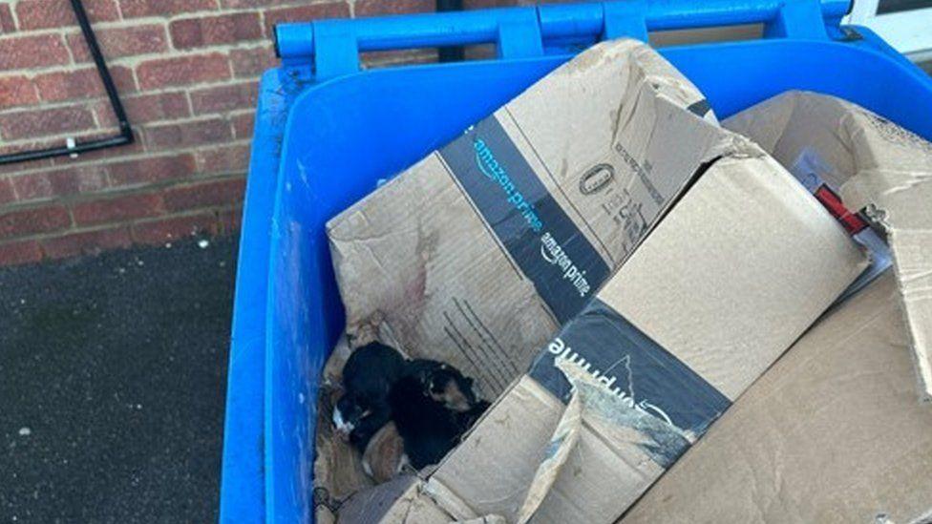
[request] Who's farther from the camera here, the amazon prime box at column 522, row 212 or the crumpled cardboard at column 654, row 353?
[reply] The amazon prime box
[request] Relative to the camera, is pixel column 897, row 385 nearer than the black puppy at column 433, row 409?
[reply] Yes
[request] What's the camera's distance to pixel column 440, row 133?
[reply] 216 centimeters
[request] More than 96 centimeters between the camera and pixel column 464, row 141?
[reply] Yes
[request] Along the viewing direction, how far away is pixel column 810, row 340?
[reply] 174 centimeters
